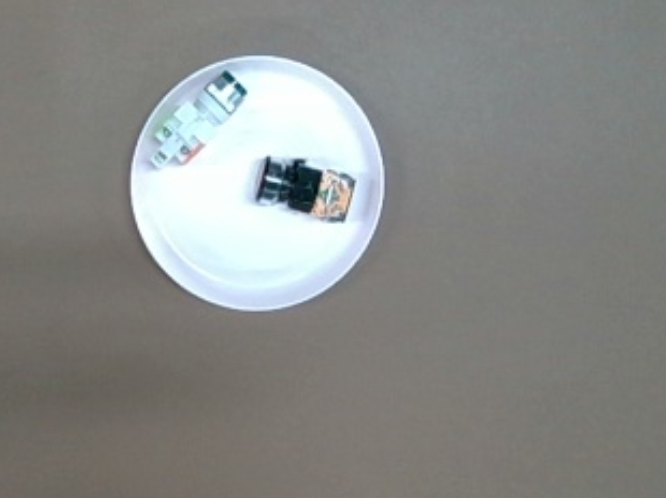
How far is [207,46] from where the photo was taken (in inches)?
24.03

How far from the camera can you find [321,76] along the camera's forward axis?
606 millimetres

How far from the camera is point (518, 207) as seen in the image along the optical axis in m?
0.650

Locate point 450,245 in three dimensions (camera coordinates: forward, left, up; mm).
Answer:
(647, -85, 1)

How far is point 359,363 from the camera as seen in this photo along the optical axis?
2.138 feet

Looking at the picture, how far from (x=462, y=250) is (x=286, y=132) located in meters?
0.160

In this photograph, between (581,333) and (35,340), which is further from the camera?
(581,333)

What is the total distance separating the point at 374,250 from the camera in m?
0.642

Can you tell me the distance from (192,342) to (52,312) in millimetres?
111

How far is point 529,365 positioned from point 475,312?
0.199 ft

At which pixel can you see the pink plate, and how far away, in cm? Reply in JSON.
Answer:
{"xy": [241, 271], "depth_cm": 63.1}

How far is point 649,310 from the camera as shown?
670 millimetres

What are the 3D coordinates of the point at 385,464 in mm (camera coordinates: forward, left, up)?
(664, -41, -172)

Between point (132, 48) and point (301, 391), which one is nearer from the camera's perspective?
point (132, 48)

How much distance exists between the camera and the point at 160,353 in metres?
0.633

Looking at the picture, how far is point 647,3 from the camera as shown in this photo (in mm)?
641

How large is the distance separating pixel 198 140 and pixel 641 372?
38.2 cm
